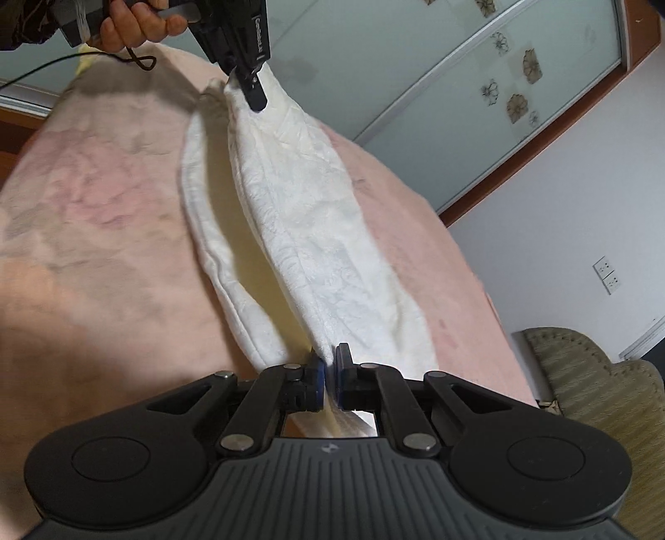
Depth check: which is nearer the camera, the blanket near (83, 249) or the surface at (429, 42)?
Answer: the blanket near (83, 249)
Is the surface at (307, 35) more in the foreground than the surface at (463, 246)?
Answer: yes
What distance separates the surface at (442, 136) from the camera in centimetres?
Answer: approx. 121.8 centimeters
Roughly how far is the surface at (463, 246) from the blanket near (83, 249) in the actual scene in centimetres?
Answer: approx. 178.9 centimeters
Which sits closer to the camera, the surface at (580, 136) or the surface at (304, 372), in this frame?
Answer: the surface at (304, 372)
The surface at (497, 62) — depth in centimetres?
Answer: approx. 90.5 centimeters
